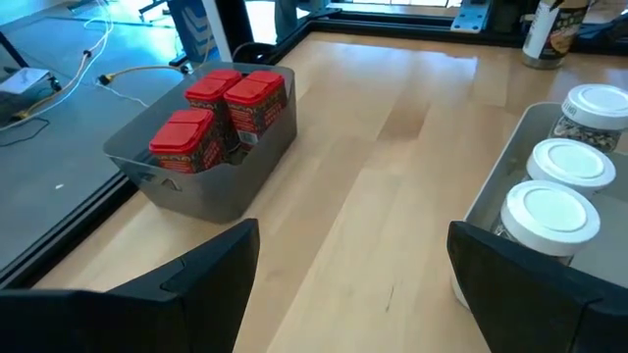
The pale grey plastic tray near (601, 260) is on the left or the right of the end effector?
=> right
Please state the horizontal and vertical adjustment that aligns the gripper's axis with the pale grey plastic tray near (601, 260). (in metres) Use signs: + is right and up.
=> 0.229, -0.099
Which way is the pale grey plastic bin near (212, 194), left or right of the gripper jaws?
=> left
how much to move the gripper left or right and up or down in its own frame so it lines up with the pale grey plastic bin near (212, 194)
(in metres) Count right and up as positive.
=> -0.109, -0.060
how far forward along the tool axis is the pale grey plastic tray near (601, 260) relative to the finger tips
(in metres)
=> 0.130
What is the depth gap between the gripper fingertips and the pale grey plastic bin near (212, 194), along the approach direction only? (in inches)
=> 7.1
